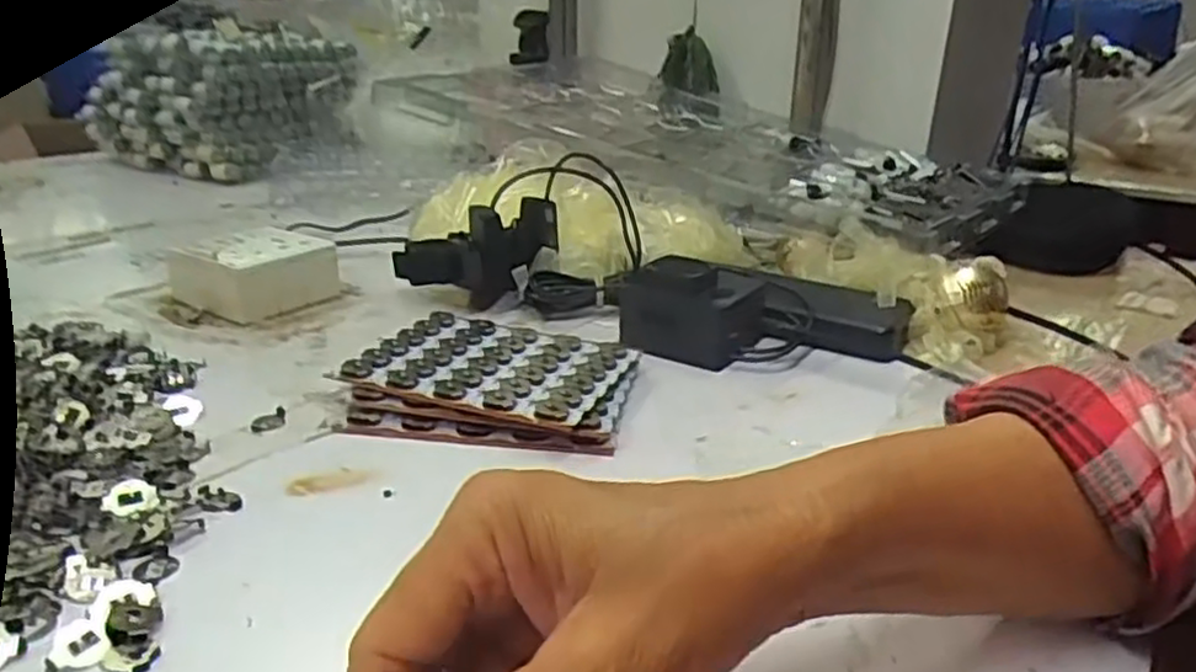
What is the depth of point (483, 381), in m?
0.478
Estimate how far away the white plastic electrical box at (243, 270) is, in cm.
61.6
